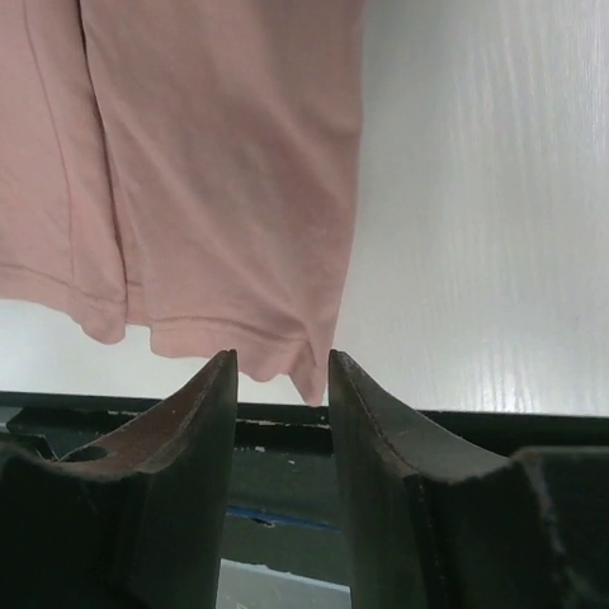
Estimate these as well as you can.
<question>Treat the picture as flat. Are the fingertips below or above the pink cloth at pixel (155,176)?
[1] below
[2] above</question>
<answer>[1] below</answer>
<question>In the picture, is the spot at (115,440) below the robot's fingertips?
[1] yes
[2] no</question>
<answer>[1] yes</answer>
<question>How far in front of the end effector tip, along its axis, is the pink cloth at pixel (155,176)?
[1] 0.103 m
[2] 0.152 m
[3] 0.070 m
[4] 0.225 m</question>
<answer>[1] 0.103 m</answer>
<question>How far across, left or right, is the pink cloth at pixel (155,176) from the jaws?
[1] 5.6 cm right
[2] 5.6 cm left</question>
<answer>[2] 5.6 cm left</answer>
